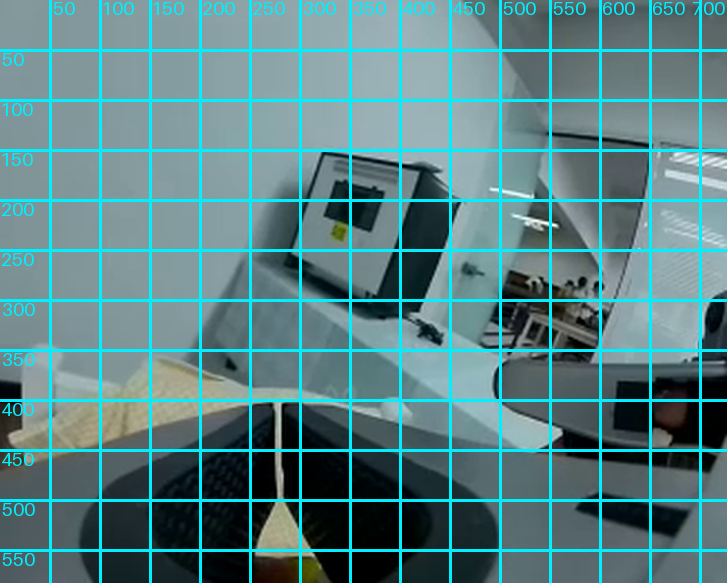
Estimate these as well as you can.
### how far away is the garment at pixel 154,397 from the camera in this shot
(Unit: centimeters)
Roughly 22.1 cm

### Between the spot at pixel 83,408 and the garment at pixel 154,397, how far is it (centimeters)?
Roughly 5.7 cm

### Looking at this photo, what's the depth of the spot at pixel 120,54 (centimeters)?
Roughly 68.5 cm

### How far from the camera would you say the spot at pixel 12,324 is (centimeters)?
Roughly 73.4 cm

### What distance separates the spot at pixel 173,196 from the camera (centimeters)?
Roughly 98.5 cm

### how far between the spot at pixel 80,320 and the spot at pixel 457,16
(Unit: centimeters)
Roughly 244.8 cm

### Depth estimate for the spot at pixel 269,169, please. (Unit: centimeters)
Roughly 119.3 cm

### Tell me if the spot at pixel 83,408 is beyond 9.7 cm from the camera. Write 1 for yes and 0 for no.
1

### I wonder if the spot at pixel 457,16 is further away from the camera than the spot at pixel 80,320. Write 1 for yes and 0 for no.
1

